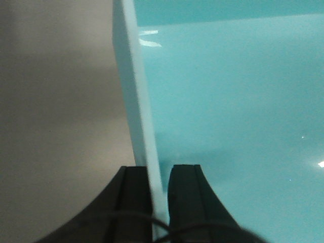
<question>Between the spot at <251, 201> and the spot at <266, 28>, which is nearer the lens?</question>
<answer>The spot at <251, 201>.</answer>
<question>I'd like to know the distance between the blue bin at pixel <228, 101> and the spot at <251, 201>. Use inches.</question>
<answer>3.0 in.</answer>
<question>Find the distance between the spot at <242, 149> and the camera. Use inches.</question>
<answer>7.5 in.</answer>
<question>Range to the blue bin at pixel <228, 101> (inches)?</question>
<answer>7.7 in.</answer>
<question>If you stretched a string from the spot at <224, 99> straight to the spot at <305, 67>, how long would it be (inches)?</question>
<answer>3.2 in.</answer>
